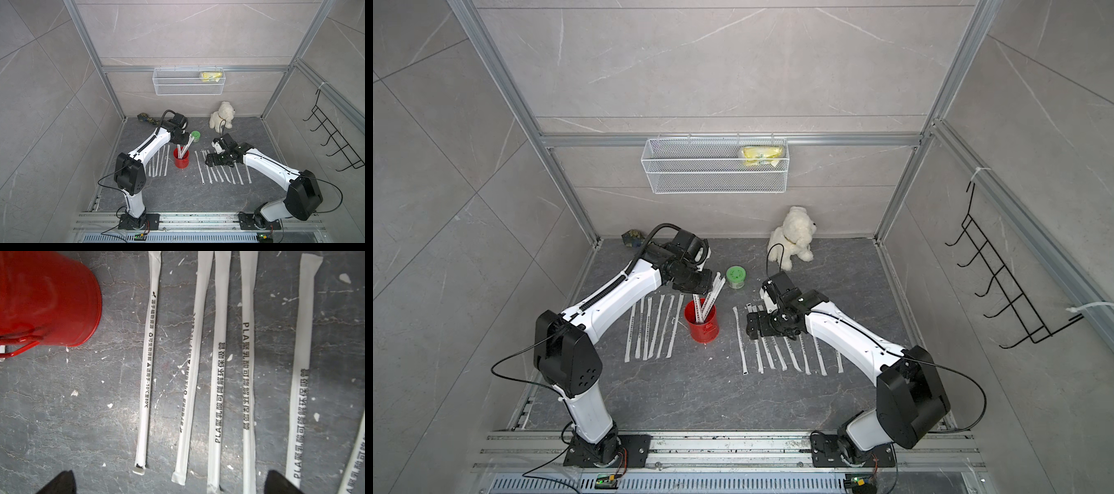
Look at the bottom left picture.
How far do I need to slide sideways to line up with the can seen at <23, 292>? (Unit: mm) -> 108 millimeters to the left
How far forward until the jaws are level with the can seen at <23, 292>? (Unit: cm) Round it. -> around 9 centimeters
